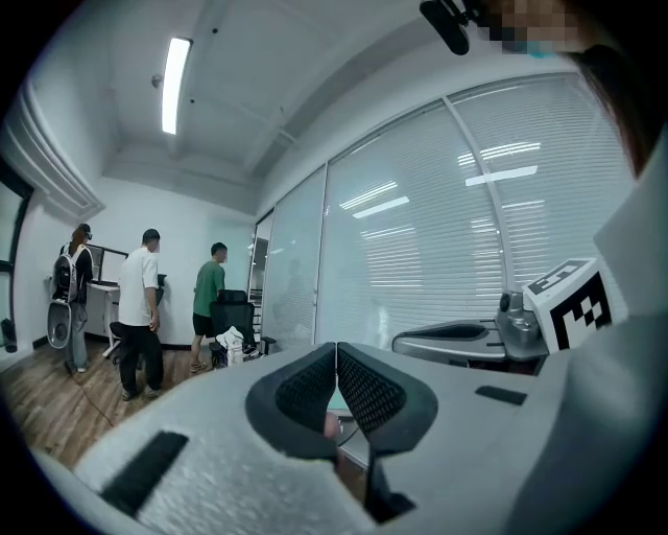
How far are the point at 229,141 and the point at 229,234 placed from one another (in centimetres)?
167.4

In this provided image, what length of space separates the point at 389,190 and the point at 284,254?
121.2 centimetres

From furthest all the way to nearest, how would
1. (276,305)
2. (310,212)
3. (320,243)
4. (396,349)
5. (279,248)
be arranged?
(279,248)
(276,305)
(310,212)
(320,243)
(396,349)

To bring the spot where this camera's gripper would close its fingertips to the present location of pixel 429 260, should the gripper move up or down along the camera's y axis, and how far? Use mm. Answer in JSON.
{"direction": "up", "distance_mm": 79}

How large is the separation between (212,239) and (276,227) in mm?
1329

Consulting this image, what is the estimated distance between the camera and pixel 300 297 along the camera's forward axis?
51.43 inches

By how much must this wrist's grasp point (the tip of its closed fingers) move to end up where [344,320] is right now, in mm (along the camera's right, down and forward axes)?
(60, 280, 828)

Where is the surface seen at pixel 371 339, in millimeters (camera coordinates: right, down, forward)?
(200, 394, 793)

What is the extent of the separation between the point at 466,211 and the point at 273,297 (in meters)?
1.776

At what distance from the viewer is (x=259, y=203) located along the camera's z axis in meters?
2.859

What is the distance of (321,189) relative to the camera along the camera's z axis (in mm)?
1348

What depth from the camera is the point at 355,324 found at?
2.891 ft

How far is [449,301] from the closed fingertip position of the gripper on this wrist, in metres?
0.672

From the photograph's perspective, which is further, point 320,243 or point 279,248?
point 279,248

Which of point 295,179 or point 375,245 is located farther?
point 295,179

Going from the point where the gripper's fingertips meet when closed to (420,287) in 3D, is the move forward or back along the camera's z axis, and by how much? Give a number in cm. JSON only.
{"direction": "forward", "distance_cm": 56.0}

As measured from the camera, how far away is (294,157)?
6.722 feet

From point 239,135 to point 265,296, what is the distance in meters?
2.670

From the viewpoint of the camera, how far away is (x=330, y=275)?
1.094m

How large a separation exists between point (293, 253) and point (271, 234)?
2.500 ft

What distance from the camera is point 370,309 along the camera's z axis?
0.834m

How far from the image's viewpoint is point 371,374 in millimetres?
71

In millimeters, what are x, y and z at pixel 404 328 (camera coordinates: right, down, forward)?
(334, 296, 681)

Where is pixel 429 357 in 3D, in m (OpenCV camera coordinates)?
(0.078, 0.075, 0.107)

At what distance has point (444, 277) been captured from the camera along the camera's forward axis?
0.603m

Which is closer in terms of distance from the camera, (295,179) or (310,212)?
(310,212)

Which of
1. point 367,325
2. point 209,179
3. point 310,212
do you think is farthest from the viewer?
point 209,179
